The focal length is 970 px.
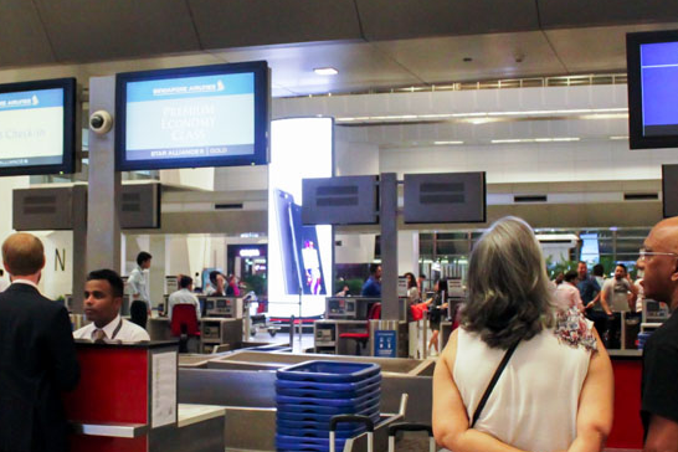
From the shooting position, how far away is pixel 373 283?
15540 millimetres

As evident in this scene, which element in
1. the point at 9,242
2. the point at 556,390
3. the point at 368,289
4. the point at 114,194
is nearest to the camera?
the point at 556,390

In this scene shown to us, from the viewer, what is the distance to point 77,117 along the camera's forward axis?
18.9 ft

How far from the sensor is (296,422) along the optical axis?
610 centimetres

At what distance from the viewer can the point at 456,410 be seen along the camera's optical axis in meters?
2.41

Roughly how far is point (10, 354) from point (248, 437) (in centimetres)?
391

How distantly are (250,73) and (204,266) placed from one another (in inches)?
1042

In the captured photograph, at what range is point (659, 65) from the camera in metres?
5.06

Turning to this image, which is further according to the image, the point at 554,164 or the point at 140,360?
the point at 554,164

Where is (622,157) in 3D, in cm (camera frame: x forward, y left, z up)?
(2638, -751, 184)

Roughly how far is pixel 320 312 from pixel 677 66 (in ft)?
43.4

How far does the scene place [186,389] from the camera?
25.5 ft

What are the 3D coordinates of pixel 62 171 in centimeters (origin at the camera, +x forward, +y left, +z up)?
(567, 164, 32)

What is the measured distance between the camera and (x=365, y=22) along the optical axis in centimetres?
662

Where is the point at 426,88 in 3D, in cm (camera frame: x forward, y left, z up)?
(2314, -205, 325)

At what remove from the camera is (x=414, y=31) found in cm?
657

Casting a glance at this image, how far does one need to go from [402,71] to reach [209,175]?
2096 centimetres

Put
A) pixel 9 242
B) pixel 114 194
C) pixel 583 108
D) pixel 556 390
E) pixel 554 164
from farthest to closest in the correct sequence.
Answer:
pixel 554 164 > pixel 583 108 > pixel 114 194 > pixel 9 242 > pixel 556 390

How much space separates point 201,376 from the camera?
25.4 feet

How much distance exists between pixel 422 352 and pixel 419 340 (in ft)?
0.68

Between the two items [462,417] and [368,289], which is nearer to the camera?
[462,417]

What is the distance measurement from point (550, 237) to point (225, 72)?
24.5 meters

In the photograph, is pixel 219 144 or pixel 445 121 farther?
pixel 445 121
